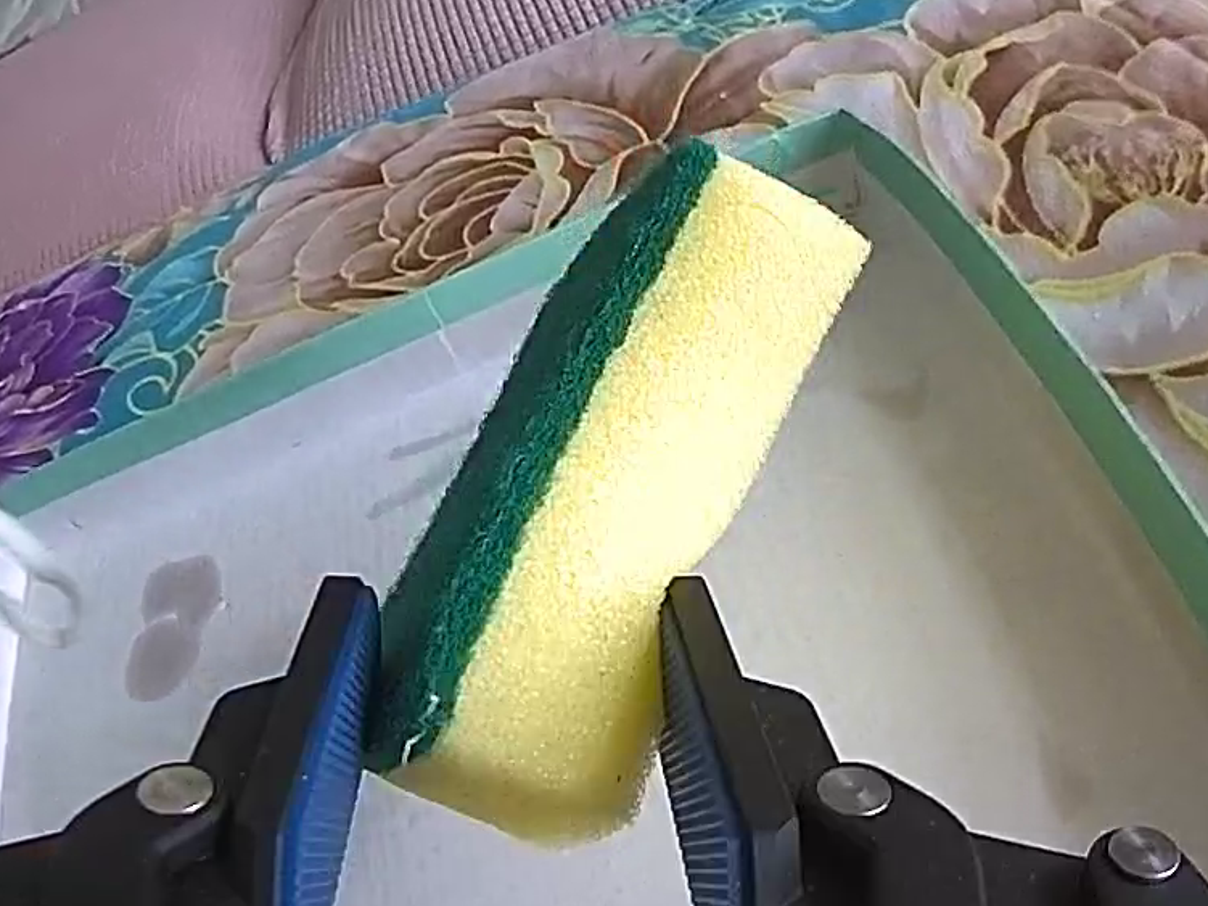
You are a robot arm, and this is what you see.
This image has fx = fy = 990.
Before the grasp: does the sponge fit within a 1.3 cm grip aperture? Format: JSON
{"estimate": false}
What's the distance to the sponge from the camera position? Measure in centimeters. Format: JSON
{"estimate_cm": 11.4}
